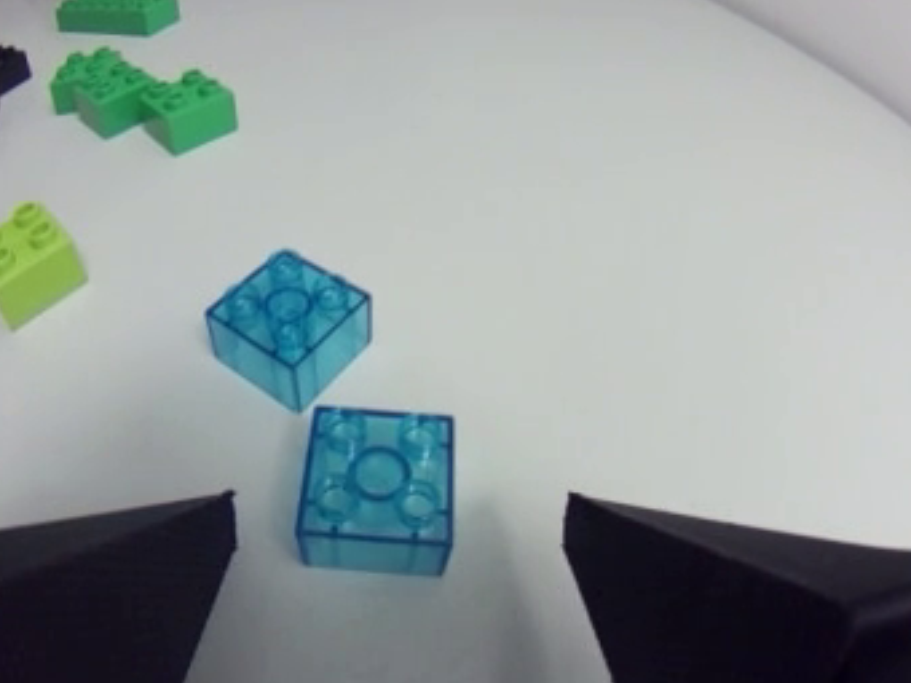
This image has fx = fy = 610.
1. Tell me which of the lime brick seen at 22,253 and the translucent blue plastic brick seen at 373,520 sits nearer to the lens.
That would be the translucent blue plastic brick.
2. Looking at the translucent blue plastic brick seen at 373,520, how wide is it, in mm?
I'd estimate 31 millimeters.
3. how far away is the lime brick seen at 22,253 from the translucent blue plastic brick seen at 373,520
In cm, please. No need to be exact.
14 centimeters or so.
